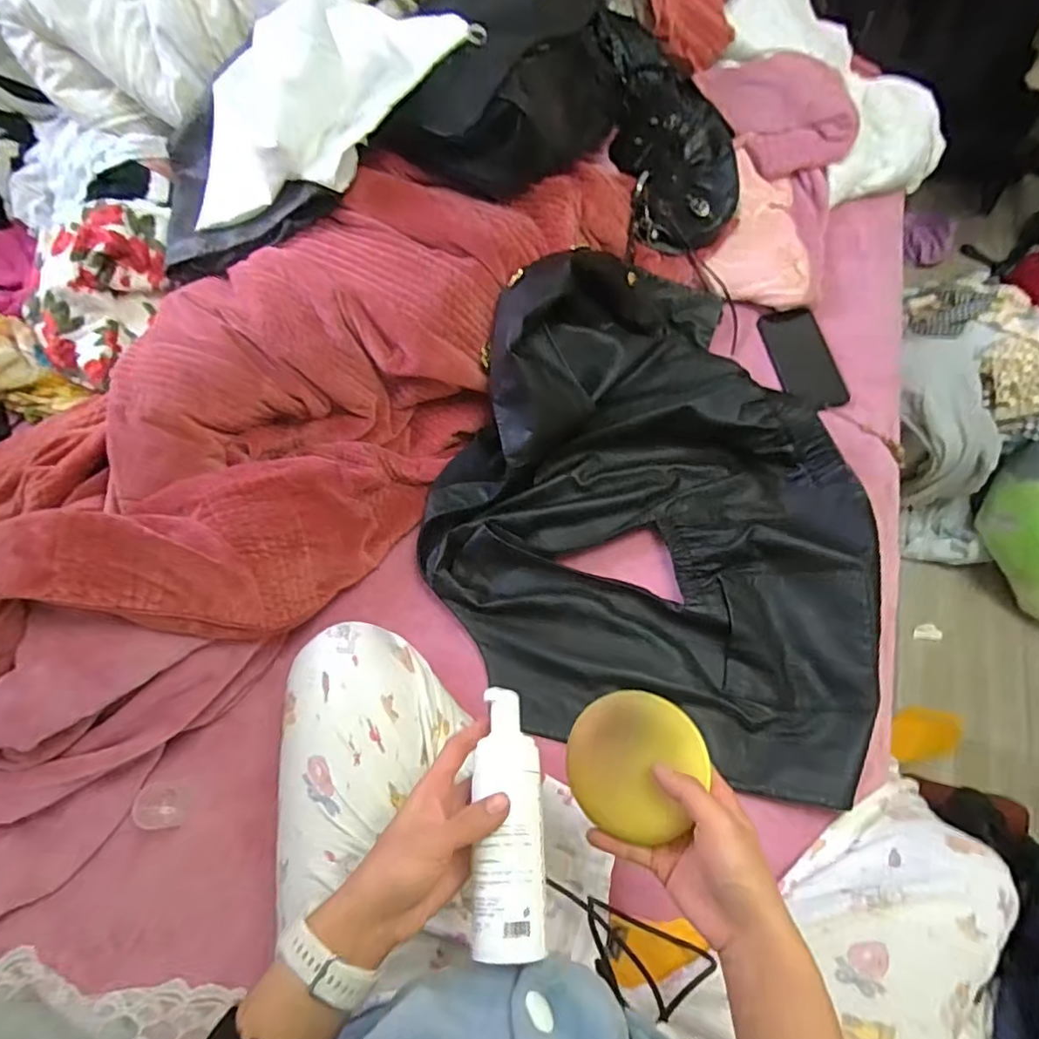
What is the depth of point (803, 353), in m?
0.795
